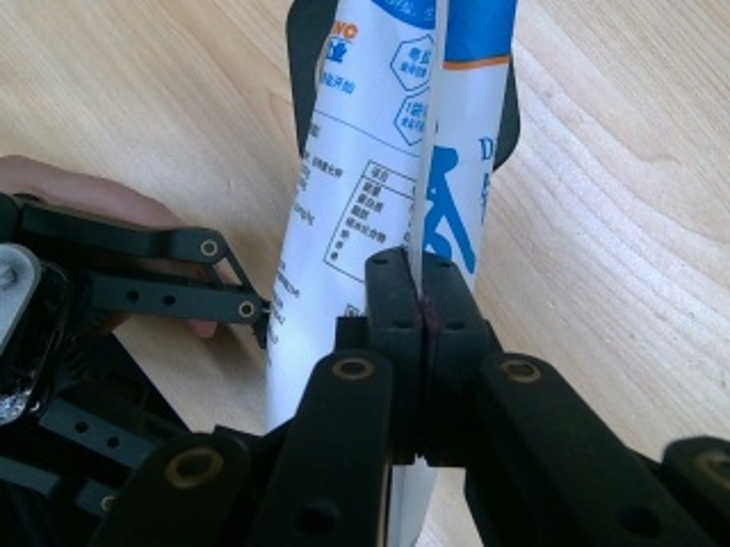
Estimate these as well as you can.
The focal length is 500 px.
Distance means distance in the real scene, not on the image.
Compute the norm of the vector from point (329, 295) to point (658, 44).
214 mm
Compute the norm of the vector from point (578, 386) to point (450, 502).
83 mm
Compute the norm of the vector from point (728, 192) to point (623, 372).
99 mm
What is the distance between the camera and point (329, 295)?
140 mm
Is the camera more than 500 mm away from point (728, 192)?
no
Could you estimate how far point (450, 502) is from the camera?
238 mm
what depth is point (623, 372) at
235 mm
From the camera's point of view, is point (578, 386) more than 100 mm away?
yes
